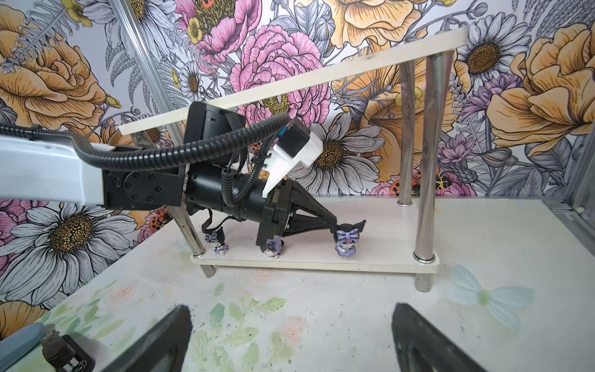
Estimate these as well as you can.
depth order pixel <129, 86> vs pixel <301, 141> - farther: pixel <129, 86>
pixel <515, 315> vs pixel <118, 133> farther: pixel <118, 133>
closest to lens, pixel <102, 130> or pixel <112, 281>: pixel <112, 281>
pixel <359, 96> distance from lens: 0.566 meters
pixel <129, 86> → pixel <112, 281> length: 0.620 meters
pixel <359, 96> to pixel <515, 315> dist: 0.511 meters
